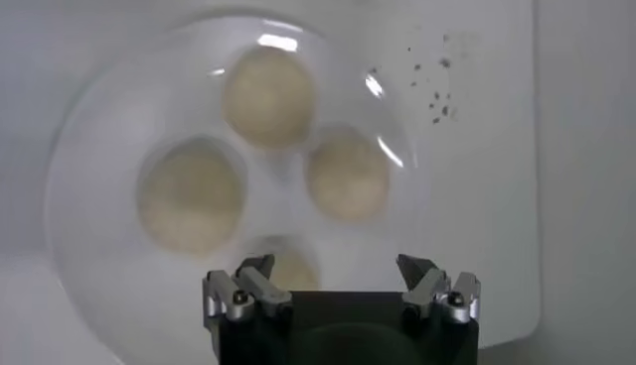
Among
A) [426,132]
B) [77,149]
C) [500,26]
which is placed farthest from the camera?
[500,26]

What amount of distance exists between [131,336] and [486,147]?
423mm

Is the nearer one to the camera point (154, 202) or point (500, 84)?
point (154, 202)

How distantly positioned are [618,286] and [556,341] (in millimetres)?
109

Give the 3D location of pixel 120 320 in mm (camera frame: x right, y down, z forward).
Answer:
(-161, 110, 258)

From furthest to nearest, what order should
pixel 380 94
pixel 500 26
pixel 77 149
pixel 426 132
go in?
pixel 500 26 → pixel 426 132 → pixel 380 94 → pixel 77 149

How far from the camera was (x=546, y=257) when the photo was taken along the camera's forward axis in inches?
16.44

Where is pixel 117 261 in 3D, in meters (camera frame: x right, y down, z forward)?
(-0.163, 0.062, 0.258)

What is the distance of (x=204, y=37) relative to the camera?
0.266 meters

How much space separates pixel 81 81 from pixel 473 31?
416 millimetres

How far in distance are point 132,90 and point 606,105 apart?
0.474m

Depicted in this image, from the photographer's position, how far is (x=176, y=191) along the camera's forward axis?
27.6cm

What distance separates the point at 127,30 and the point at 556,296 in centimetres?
54.5

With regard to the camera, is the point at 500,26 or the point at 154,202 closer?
the point at 154,202

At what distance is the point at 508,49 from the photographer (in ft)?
1.366

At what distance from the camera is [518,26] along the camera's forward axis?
16.59 inches

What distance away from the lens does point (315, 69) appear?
12.16 inches

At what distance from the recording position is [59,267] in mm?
242

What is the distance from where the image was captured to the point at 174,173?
275mm

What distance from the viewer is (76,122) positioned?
0.236m

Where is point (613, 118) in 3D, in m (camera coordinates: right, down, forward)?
(0.317, -0.071, 0.350)

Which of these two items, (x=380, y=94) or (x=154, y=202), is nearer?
(x=154, y=202)

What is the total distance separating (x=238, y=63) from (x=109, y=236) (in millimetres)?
178
